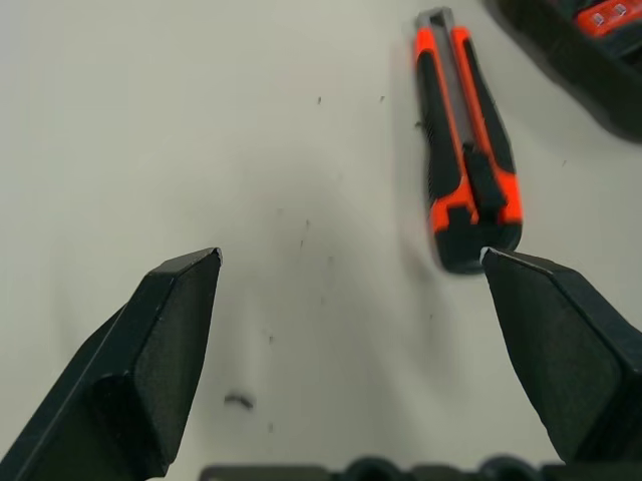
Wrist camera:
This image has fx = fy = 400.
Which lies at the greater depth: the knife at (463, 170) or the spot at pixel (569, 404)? the knife at (463, 170)
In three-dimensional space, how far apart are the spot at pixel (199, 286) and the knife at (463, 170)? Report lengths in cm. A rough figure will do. 13 cm
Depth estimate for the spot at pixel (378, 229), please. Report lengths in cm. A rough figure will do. 18 cm
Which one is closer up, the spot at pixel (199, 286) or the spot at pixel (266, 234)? the spot at pixel (199, 286)
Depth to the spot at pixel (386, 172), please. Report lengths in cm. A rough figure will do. 19 cm
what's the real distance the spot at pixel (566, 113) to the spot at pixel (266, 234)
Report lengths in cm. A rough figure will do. 16 cm
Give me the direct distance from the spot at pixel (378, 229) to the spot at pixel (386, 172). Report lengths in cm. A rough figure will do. 3 cm
